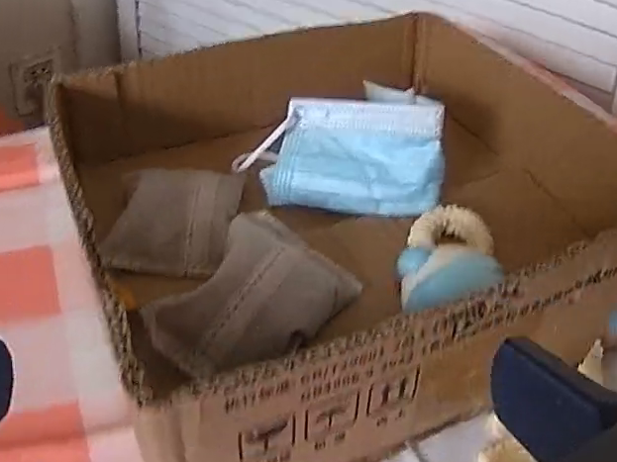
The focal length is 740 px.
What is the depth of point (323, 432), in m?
0.247
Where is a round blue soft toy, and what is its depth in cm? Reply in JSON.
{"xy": [445, 276], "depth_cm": 28.2}
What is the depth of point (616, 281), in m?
0.275
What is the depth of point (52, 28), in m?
1.062
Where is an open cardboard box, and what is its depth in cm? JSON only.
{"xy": [311, 399], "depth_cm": 23.3}
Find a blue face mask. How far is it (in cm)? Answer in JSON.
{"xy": [354, 155], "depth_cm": 37.9}
